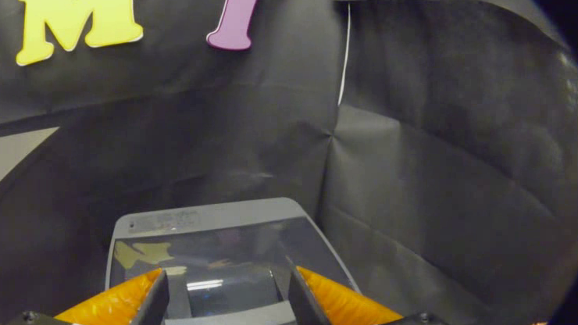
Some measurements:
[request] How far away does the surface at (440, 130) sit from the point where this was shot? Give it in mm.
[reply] Maybe 531 mm.
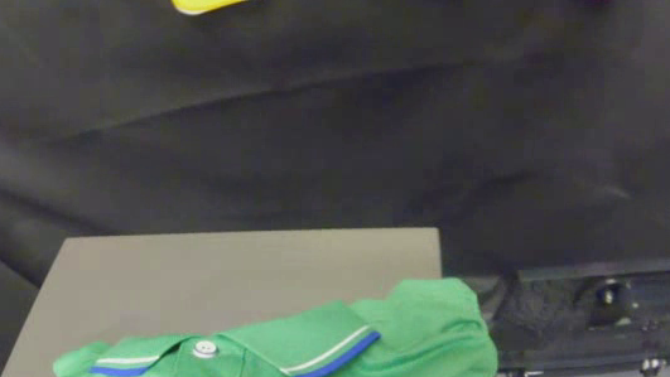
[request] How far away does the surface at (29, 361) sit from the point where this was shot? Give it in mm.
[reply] Maybe 235 mm.
